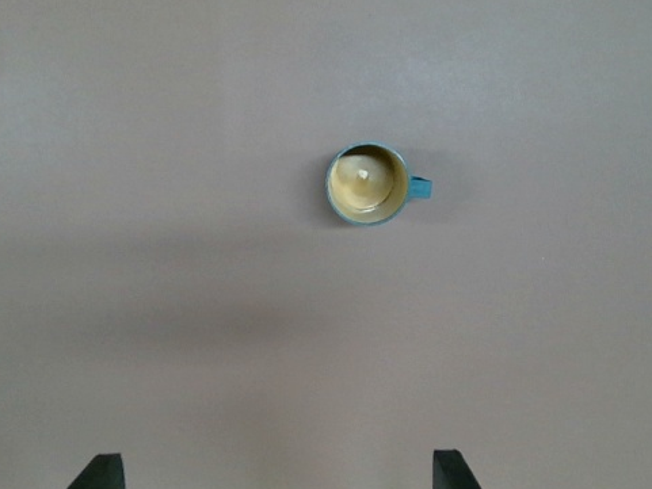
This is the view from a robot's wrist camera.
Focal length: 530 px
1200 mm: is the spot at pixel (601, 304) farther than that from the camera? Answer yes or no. No
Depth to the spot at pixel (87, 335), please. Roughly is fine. 652 mm
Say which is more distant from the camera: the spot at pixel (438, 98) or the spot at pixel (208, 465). The spot at pixel (208, 465)
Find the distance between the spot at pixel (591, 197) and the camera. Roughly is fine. 608 mm
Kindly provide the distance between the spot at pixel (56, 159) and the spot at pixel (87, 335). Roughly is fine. 220 mm
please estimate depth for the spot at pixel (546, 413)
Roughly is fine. 657 mm
